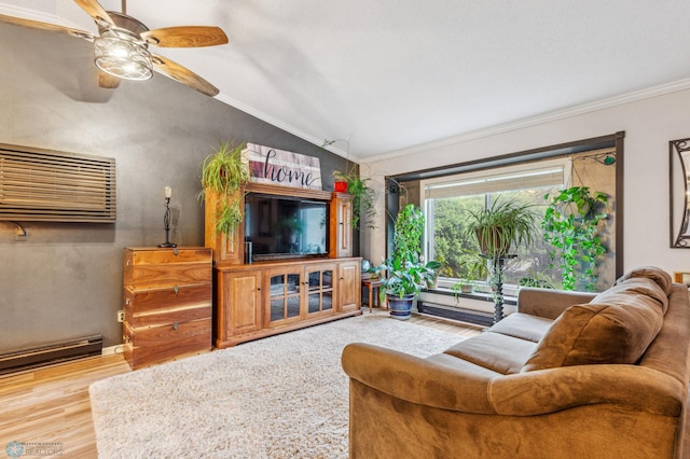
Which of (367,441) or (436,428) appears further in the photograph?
(367,441)

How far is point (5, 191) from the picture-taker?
2482mm

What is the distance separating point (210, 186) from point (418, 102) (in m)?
2.29

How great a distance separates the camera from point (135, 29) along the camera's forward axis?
2.12m

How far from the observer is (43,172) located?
2.64 meters

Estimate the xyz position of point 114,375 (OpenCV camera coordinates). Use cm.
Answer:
(-185, 117, 256)

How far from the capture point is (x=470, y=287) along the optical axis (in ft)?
13.2

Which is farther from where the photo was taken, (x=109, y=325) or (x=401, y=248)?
(x=401, y=248)

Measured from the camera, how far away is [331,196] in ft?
13.9

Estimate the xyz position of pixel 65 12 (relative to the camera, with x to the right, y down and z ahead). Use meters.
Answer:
(-2.38, -1.85, 2.71)

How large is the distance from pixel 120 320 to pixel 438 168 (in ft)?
12.9

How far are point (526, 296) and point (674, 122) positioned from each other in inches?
73.1

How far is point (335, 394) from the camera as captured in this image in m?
2.22

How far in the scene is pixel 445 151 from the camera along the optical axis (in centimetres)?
409

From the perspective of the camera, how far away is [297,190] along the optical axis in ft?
12.6

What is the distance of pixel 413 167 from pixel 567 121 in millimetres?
1811

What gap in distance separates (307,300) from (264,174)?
1615 mm

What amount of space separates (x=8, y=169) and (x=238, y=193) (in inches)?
68.5

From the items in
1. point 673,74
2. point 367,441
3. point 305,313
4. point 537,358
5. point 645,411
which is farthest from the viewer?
point 305,313

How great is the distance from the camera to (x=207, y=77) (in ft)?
11.0

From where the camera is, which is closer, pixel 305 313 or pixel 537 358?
pixel 537 358

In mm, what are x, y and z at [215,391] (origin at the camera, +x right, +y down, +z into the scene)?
(-919, 1148, 2254)

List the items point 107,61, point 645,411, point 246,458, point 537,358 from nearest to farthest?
point 645,411 < point 537,358 < point 246,458 < point 107,61
